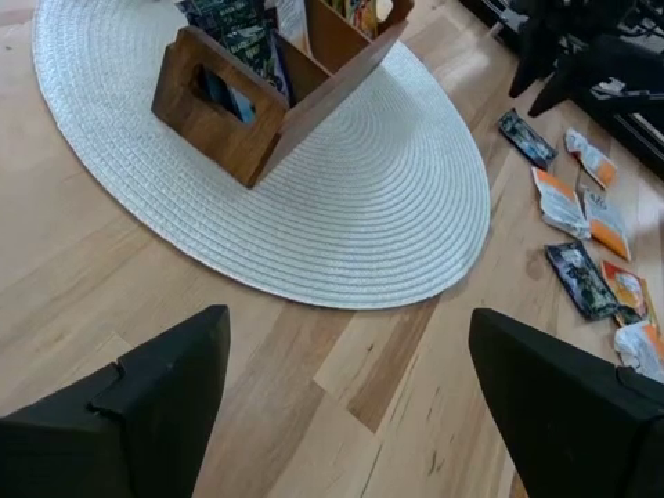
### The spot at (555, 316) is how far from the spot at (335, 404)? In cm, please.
around 22.6 cm

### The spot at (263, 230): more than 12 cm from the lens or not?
yes

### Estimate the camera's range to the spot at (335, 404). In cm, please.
around 23.5 cm

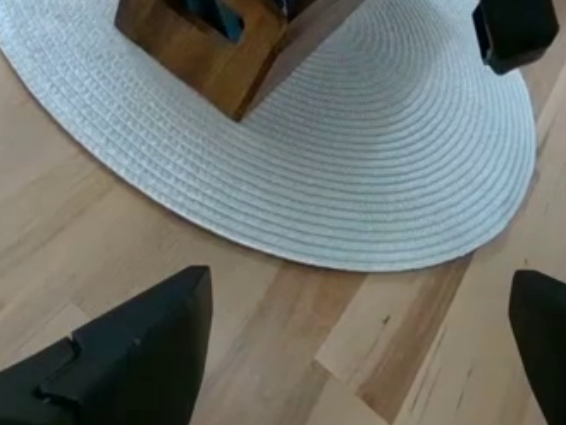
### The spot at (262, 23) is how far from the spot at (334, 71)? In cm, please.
around 9.9 cm

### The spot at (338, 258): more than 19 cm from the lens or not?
yes

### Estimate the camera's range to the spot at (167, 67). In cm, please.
around 28.3 cm

